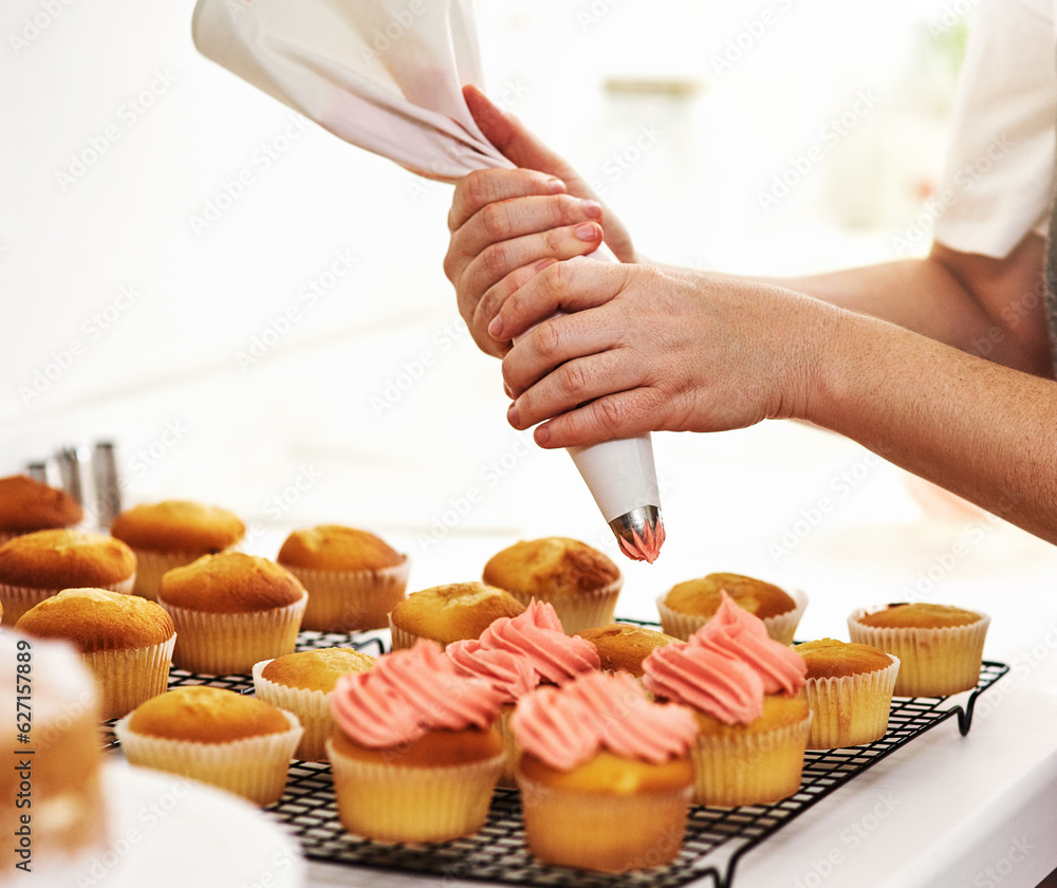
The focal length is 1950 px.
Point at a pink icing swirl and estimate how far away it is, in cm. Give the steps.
Position in the image: (600, 721)
Opposite edges: (514, 719), (696, 725)
Apparent size = √((696 − 514)² + (725 − 719)²) = 182 px
Physical size ≈ 6.7 cm
Depth = focal length × physical size ÷ apparent size = 1950 × 6.7 ÷ 182 = 71.8 cm
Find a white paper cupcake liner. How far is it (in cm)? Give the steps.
Position in the image: (220, 760)
Opposite edges: (123, 750), (288, 766)
Apparent size = √((288 − 123)² + (766 − 750)²) = 166 px
Physical size ≈ 6.3 cm
Depth = focal length × physical size ÷ apparent size = 1950 × 6.3 ÷ 166 = 74.0 cm
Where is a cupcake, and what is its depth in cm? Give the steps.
Position in the image: (738, 707)
Opposite edges: (723, 595), (767, 800)
Apparent size = √((767 − 723)² + (800 − 595)²) = 210 px
Physical size ≈ 8.3 cm
Depth = focal length × physical size ÷ apparent size = 1950 × 8.3 ÷ 210 = 77.1 cm
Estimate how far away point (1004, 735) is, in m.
0.863
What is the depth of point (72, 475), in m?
1.087
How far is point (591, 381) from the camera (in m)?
0.831
